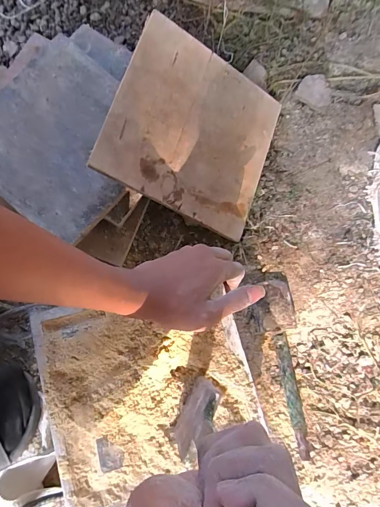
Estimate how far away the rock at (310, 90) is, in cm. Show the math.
Opposite edges: (294, 92), (331, 92)
Physical size ≈ 6.1 cm
Size in pixels = 331 − 294 = 37 px
Focal length ≈ 330 px
Depth = focal length × physical size ÷ size in pixels = 330 × 6.1 ÷ 37 = 54.4 cm
